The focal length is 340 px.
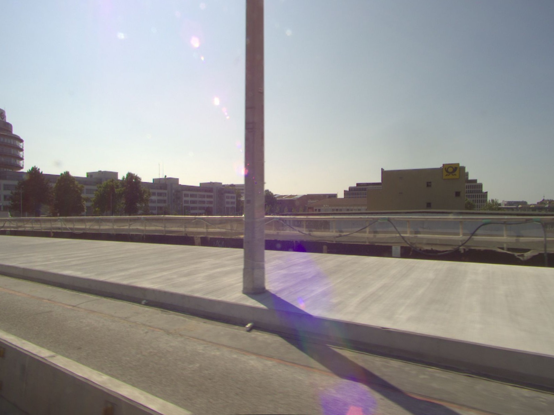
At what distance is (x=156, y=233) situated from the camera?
15.1 metres

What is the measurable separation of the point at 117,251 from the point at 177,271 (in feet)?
15.9

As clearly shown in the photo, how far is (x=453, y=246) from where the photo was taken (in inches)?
356

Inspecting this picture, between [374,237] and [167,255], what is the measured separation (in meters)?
6.25

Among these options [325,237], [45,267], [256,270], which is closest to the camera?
[256,270]

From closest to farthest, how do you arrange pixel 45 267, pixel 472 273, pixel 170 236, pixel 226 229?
pixel 472 273 < pixel 45 267 < pixel 226 229 < pixel 170 236

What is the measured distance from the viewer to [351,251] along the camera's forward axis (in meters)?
10.4

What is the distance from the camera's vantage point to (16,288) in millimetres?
7350

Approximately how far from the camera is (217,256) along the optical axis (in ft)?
33.1

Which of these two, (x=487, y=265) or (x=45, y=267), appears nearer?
(x=487, y=265)

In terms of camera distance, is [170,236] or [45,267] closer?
[45,267]

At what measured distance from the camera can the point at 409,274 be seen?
23.3ft

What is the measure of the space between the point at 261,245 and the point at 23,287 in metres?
5.85

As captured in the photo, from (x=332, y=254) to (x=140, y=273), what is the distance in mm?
5606

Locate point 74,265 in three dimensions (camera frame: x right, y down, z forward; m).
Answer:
(-5.27, 1.46, 8.67)

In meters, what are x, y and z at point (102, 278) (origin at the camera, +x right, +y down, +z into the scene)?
(-3.66, 1.43, 7.01)

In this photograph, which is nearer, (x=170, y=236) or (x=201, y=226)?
(x=201, y=226)

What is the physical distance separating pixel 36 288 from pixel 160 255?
3396 millimetres

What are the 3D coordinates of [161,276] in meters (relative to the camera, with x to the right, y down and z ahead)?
(-2.47, 1.42, 7.17)

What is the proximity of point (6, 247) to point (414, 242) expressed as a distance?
50.2 ft

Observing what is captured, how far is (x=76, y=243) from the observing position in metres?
14.2

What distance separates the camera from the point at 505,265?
7858 mm

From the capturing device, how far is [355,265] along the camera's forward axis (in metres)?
8.13
